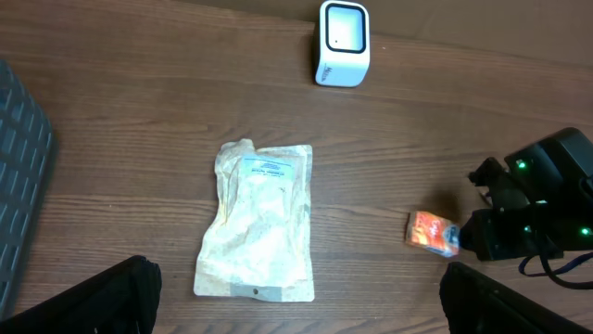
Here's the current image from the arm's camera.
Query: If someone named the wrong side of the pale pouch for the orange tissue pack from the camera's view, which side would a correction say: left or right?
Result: right
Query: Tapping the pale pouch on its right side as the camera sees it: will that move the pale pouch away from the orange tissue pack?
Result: yes
